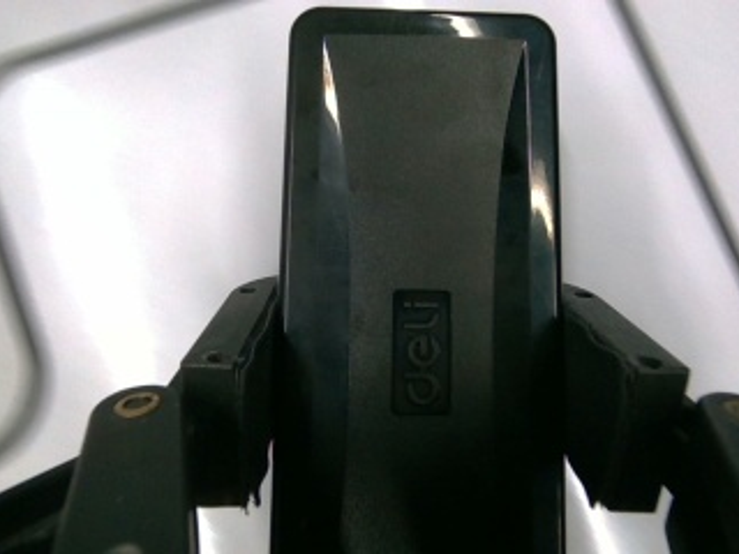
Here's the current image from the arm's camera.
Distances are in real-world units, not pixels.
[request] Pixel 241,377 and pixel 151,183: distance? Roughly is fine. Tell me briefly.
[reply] Straight line: 7 cm.
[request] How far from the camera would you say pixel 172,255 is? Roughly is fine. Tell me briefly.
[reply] Approximately 11 cm.
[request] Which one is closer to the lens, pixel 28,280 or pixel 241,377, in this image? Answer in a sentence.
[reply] Pixel 241,377 is closer to the camera.
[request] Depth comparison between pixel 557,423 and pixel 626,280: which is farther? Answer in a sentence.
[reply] Pixel 626,280 is the more distant one.
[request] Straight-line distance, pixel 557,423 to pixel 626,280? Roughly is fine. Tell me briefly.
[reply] Somewhere around 6 cm.
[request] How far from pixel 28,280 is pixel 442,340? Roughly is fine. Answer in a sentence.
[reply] The distance is about 9 cm.
